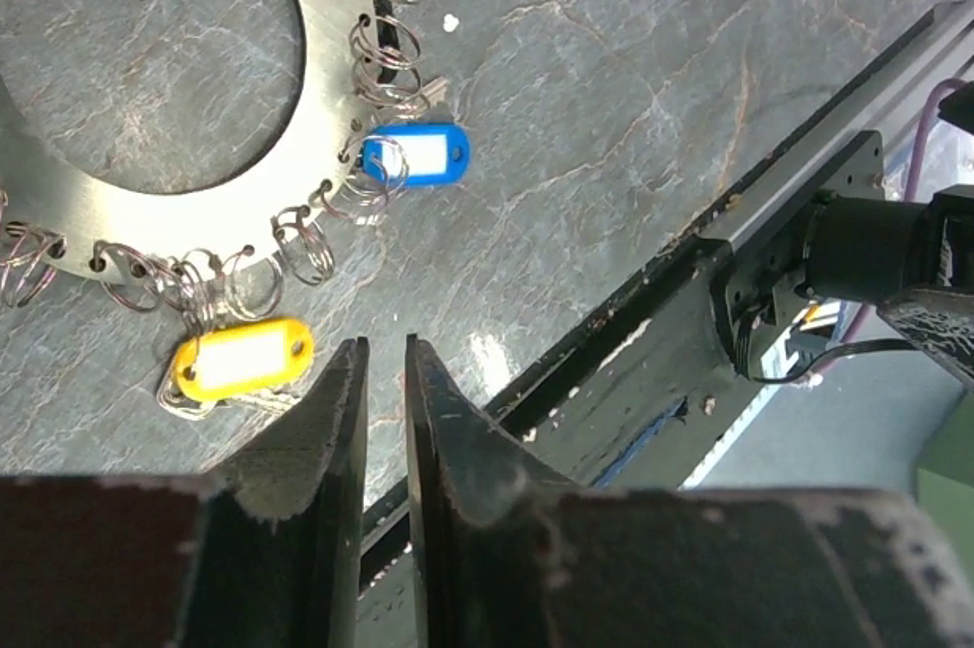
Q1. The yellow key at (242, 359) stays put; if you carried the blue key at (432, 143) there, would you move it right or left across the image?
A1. left

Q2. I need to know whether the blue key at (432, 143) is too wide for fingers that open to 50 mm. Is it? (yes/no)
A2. no

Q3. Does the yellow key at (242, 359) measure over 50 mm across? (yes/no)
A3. no

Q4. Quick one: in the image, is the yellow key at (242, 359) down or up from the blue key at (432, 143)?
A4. down

